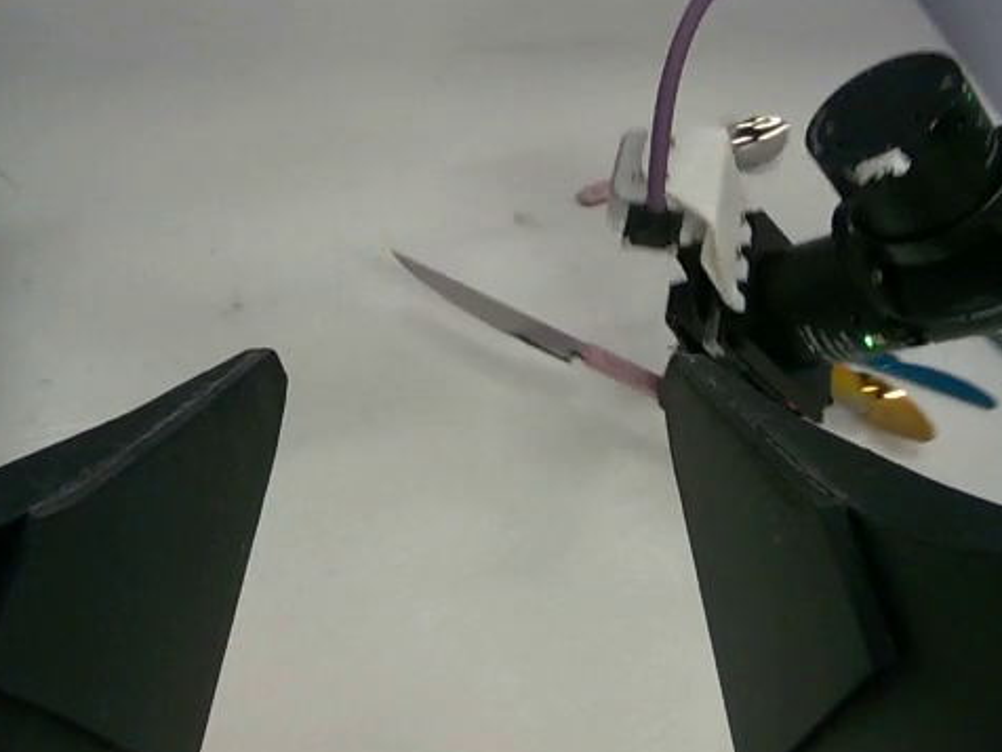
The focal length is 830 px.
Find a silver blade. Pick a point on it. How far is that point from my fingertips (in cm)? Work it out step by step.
Where the fingertips would meet: at (474, 368), depth ≈ 14.9 cm
Silver blade: at (459, 293), depth ≈ 48.9 cm
Forward = object depth − fingertip depth = 48.9 − 14.9 = 34.0 cm
Right of the fingertips ≈ -2.1 cm
Down from the fingertips ≈ -0.5 cm
Total distance = √(forward² + right² + down²) = √(34.0² + (-2.1)² + (-0.5)²) = 34.1 cm
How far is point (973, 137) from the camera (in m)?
0.272
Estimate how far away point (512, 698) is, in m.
0.392
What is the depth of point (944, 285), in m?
0.308
